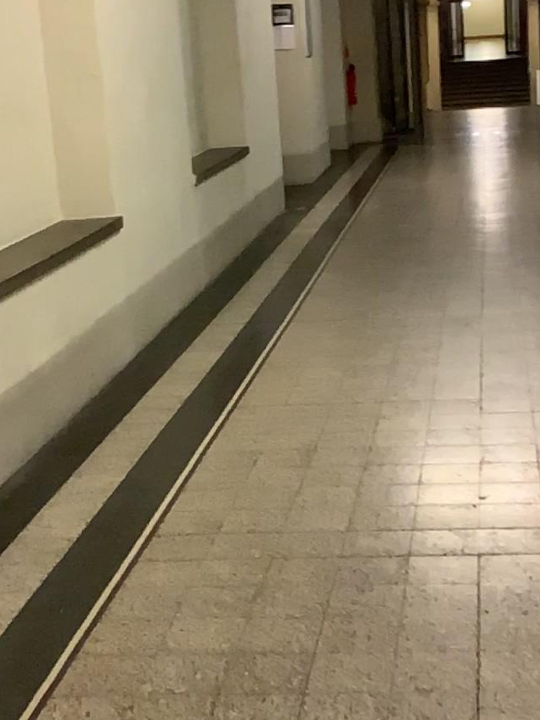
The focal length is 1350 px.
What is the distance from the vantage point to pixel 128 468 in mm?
4849

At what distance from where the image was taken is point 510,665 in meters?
3.20

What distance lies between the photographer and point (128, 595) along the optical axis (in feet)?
12.4

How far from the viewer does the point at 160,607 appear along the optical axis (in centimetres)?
368
